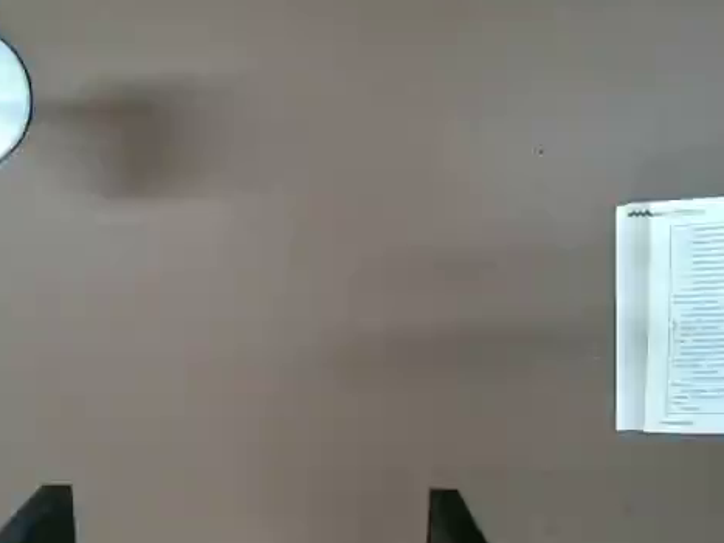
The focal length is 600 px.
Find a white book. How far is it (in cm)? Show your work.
Pixel: (698, 261)
Edges: (697, 200), (697, 433)
Size in the image = 433 - 200 = 233 px
True size ≈ 24.4 cm
Depth = focal length × true size / size in the image = 600 × 24.4 / 233 = 62.8 cm
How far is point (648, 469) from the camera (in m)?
0.65
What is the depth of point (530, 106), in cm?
59.4
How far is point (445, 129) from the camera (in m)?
0.60
